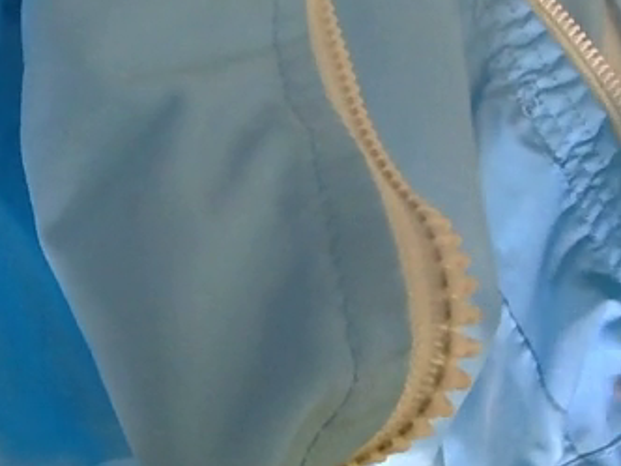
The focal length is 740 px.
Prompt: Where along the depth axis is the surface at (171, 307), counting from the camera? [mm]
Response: Around 95 mm

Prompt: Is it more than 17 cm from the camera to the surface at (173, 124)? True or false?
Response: False

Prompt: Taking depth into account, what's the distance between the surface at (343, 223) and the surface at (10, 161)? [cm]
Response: Around 7.0 cm

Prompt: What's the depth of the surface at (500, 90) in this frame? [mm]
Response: Around 254 mm

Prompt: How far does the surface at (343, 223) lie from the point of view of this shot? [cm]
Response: Around 10.7 cm

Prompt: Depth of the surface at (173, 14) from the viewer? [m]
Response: Around 0.122 m

